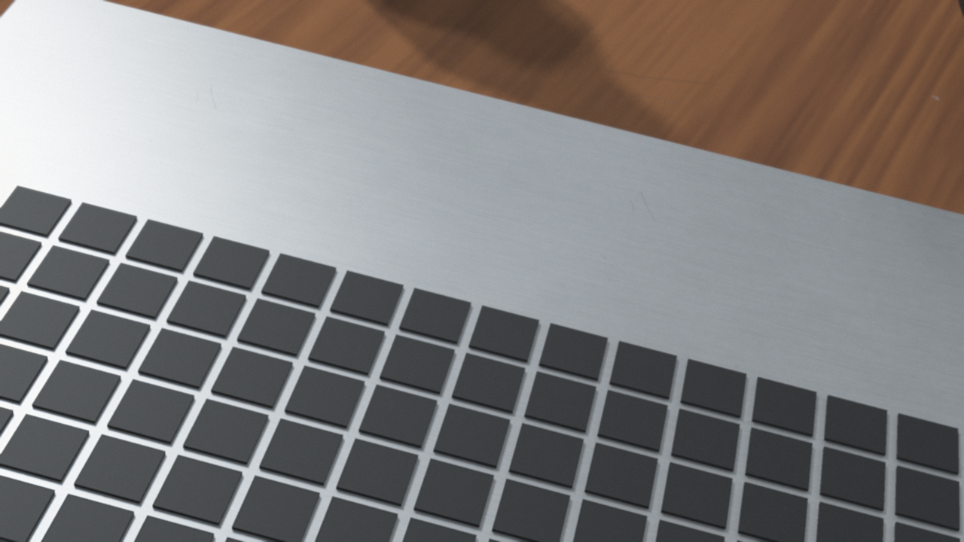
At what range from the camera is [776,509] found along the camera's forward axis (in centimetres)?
37.4

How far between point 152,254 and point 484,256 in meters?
0.09

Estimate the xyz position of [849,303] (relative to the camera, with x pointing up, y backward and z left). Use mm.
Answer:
(-9, -436, -105)

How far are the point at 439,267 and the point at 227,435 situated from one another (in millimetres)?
85

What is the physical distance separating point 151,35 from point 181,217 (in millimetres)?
88

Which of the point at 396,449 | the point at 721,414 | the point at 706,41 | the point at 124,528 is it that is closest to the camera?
the point at 124,528

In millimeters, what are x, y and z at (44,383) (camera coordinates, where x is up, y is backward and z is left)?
(-27, -373, 107)

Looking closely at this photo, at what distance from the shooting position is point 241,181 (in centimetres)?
43.9

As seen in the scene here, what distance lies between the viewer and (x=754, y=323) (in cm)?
42.4

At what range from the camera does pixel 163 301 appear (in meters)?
0.40

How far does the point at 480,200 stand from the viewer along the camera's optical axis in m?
0.45

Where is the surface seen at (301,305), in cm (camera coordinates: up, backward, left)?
(-0.9, -40.5, 4.8)

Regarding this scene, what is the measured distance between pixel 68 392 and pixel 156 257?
53 millimetres

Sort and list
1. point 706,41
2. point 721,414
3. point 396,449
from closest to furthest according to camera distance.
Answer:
point 396,449 → point 721,414 → point 706,41

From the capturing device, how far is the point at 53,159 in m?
0.43

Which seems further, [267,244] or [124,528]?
[267,244]

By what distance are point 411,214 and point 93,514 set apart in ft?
0.45

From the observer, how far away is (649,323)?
0.42 metres

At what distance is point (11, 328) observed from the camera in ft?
1.26

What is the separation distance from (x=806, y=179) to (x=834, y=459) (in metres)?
0.12

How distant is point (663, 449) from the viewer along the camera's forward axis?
0.39 meters

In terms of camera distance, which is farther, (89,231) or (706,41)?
(706,41)
